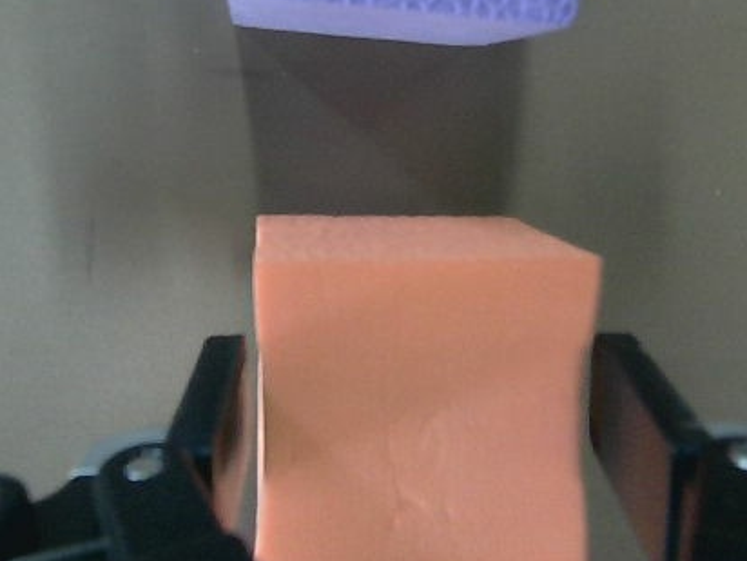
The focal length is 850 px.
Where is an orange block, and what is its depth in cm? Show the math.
Location: (425, 338)
Endpoints: (261, 413), (579, 413)
Size in pixels = 579 − 261 = 318 px
Real size ≈ 5.6 cm
Depth = focal length × real size / size in pixels = 850 × 5.6 / 318 = 15.0 cm
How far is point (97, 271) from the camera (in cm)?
19.7
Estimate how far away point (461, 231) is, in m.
0.182
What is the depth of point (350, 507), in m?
0.148
